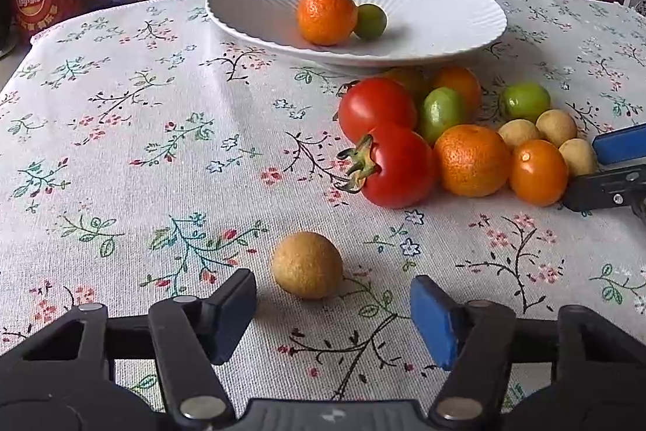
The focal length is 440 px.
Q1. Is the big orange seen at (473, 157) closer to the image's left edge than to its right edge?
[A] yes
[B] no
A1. B

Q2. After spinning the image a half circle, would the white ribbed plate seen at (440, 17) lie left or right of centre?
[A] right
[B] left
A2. B

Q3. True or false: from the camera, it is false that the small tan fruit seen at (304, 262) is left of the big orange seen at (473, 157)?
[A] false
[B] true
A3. A

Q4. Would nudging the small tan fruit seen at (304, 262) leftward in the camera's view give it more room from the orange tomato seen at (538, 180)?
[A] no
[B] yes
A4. B

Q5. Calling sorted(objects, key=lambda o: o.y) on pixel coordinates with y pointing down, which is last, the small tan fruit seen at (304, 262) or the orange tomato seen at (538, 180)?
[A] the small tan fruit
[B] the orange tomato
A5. A

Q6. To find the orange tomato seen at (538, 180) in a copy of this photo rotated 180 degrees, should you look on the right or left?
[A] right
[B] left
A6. B

